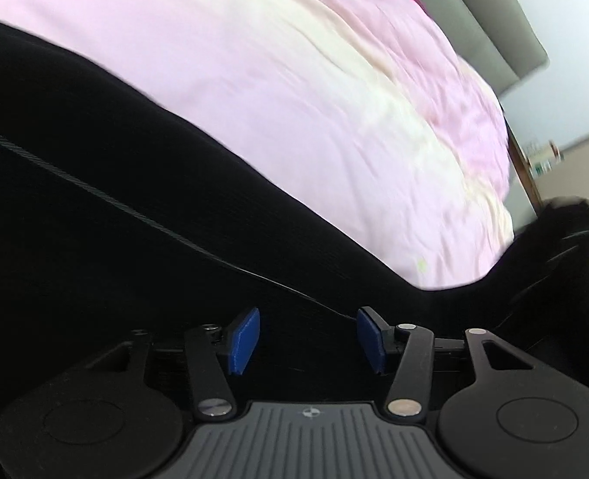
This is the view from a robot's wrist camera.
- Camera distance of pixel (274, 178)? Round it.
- 26 centimetres
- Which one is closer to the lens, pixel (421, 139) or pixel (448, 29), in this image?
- pixel (421, 139)
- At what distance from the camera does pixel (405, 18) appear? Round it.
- 56 centimetres
